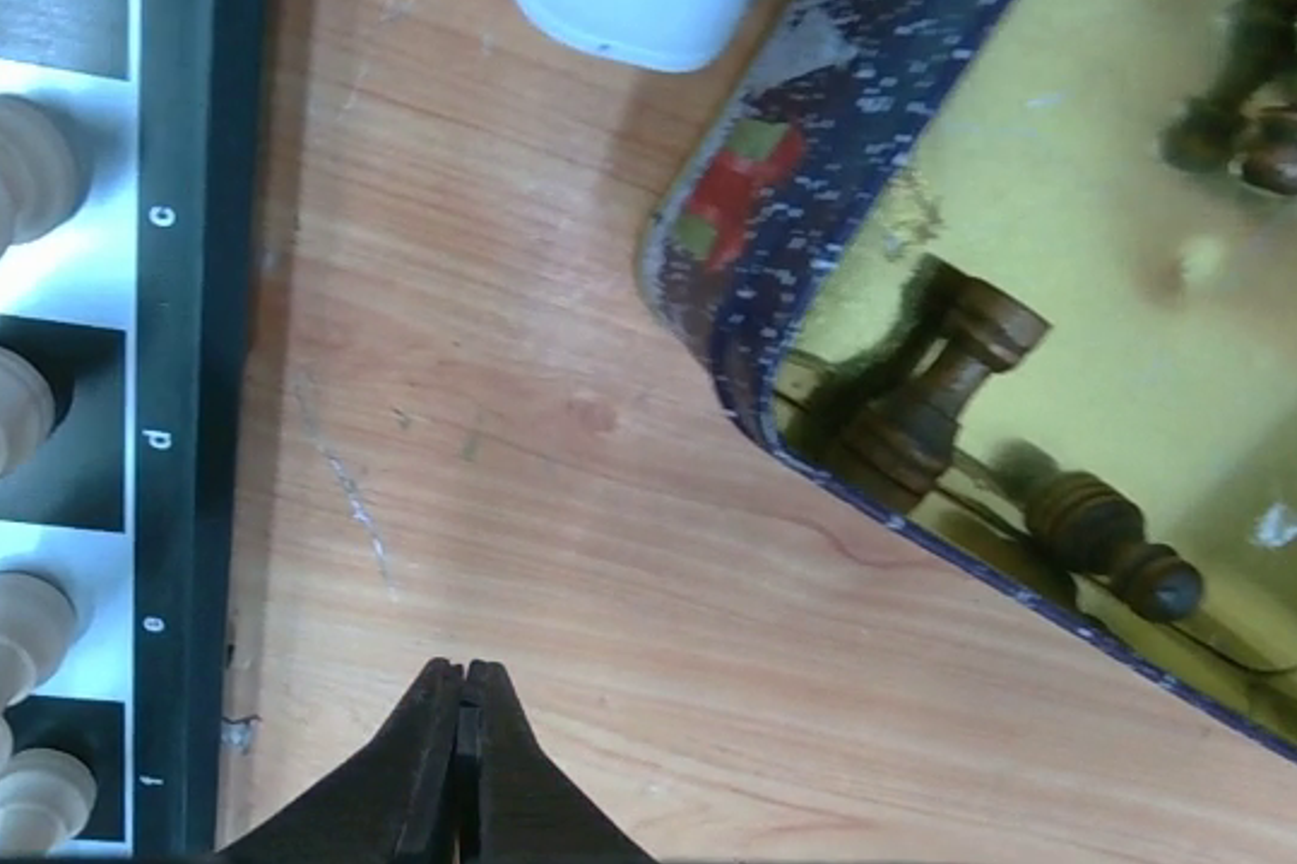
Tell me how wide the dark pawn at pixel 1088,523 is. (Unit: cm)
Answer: Approx. 1.3 centimeters
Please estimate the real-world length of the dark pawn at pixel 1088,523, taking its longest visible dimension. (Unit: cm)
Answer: Approx. 3.3 centimeters
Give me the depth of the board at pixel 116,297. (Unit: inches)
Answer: Approx. 5.4 inches
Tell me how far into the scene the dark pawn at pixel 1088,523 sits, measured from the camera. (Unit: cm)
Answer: Approx. 17.7 centimeters
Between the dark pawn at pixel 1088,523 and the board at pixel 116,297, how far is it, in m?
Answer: Approx. 0.160 meters
